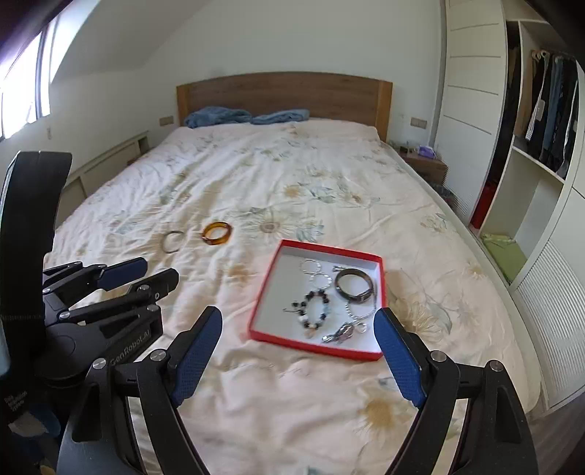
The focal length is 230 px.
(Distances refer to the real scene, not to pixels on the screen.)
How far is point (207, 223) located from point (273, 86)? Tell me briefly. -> Straight-line distance, point (207, 223) to point (273, 86): 154 cm.
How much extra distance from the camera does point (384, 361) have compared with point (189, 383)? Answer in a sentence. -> Point (384, 361) is more remote from the camera than point (189, 383) by 23 cm.
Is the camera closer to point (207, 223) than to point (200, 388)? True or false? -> false
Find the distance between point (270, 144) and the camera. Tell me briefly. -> The range from the camera to point (270, 144) is 111 cm.
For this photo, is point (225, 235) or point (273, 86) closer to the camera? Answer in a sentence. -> When point (225, 235) and point (273, 86) are compared by distance to the camera, the closer is point (225, 235).
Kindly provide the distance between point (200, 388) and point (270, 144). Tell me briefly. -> The distance of point (200, 388) from point (270, 144) is about 114 cm.
